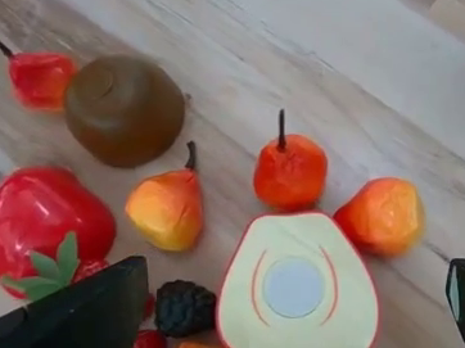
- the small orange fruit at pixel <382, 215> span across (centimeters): 3
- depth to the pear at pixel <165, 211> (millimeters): 160
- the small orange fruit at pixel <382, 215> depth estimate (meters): 0.15
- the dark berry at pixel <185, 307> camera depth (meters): 0.16
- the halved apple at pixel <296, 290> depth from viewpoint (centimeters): 15
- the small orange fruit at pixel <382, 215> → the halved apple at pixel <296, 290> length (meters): 0.04
